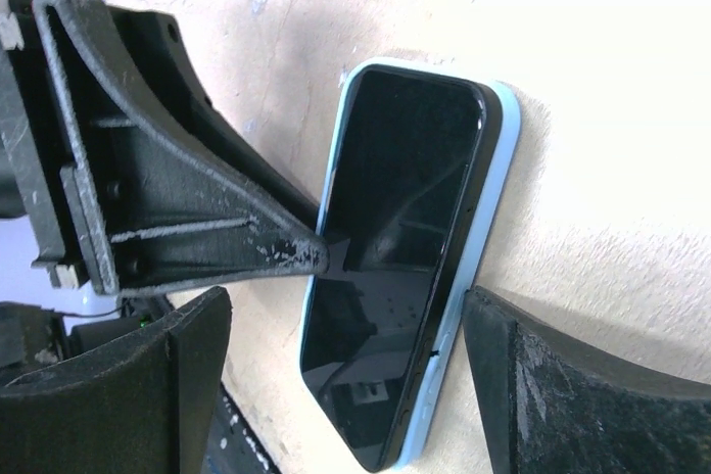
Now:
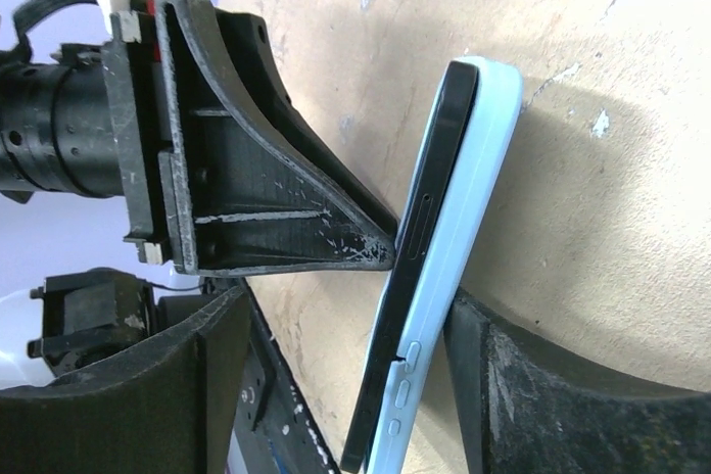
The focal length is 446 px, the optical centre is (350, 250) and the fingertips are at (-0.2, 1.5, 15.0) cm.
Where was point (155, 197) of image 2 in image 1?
[63, 217]
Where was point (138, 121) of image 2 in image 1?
[33, 135]
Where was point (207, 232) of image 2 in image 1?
[127, 249]
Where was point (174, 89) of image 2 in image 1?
[68, 99]
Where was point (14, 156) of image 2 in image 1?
out of view
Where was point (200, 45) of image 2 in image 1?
[93, 50]
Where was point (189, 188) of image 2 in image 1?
[99, 204]
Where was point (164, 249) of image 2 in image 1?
[80, 272]
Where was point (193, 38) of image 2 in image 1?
[83, 42]
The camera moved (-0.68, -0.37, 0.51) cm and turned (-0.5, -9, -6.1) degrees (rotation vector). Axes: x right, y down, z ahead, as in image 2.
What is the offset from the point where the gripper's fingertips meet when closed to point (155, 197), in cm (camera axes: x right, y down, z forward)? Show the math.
Same point in image 1: (63, 217)
Lens distortion: small
Corrected for the turn = (63, 217) rotated by (0.5, 9, 6.1) degrees = (158, 192)
Shift in y = 192 - 197 = -5 px, too small to triangulate
Depth ≈ 16.6 cm
Right of the camera = (x - centre x) · depth / focal length = (155 - 350) · 16.6 / 446 = -7.3 cm
Down from the camera = (y - centre y) · depth / focal length = (197 - 250) · 16.6 / 446 = -2.0 cm
From the fingertips = (right, down, depth) - fingertips = (-7.3, -2.0, 16.6) - (-0.2, 1.5, 15.0) = (-7.1, -3.5, 1.6) cm
Between the fingers? no
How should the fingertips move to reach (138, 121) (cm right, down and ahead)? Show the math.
Same point in image 1: (33, 135)
Lens distortion: too large to triangulate
Depth ≈ 15.3 cm
Right of the camera = (x - centre x) · depth / focal length = (138 - 350) · 15.3 / 446 = -7.3 cm
Down from the camera = (y - centre y) · depth / focal length = (121 - 250) · 15.3 / 446 = -4.4 cm
From the fingertips = (right, down, depth) - fingertips = (-7.3, -4.4, 15.3) - (-0.2, 1.5, 15.0) = (-7.1, -5.9, 0.3) cm
Between the fingers? no
